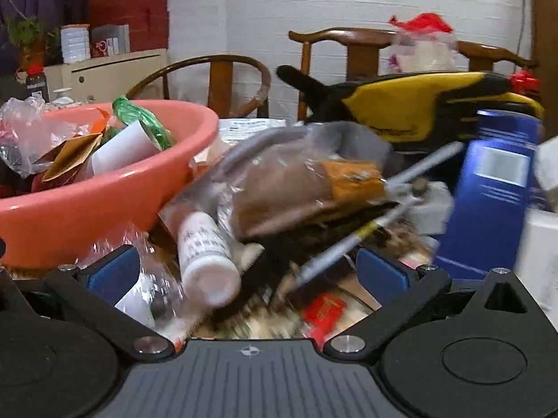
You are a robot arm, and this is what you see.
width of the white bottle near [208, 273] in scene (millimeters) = 35
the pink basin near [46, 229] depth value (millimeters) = 216
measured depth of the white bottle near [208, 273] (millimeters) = 206
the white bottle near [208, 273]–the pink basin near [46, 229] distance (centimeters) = 12.8
